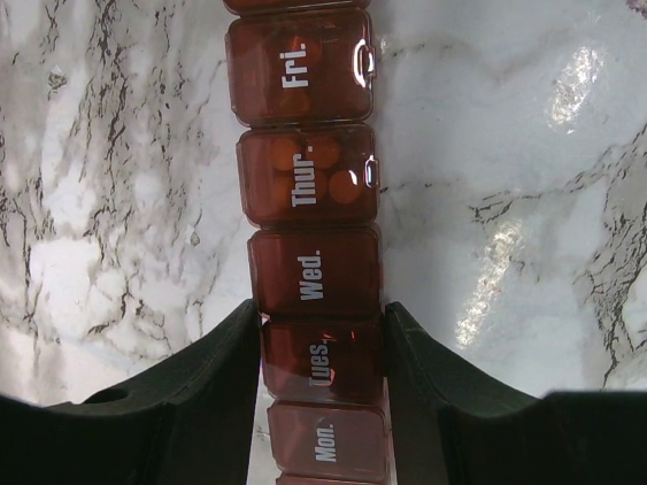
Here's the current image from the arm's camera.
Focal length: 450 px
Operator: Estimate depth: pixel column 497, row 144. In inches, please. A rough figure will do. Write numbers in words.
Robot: Five inches
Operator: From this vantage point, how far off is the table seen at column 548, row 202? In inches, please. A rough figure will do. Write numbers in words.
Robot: Five inches
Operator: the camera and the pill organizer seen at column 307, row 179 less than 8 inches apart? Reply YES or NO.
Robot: YES
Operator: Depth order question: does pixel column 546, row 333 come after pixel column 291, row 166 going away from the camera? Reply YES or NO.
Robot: YES
